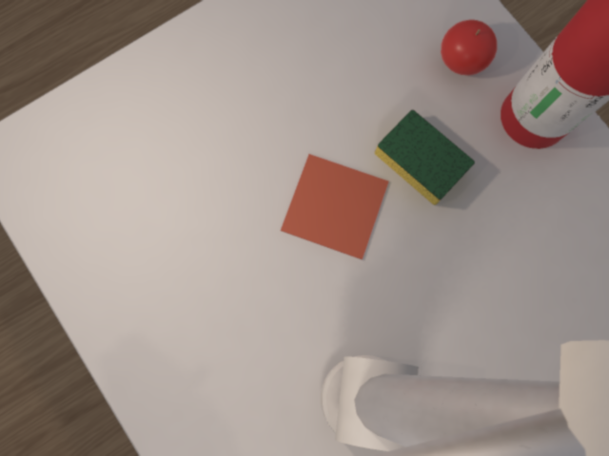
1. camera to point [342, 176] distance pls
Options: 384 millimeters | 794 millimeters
794 millimeters
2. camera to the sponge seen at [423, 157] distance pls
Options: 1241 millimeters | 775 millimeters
775 millimeters
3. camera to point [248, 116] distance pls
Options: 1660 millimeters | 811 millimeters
811 millimeters
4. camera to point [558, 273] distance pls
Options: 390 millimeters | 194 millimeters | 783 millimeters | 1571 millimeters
783 millimeters
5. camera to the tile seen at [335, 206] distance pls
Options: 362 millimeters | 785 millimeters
785 millimeters
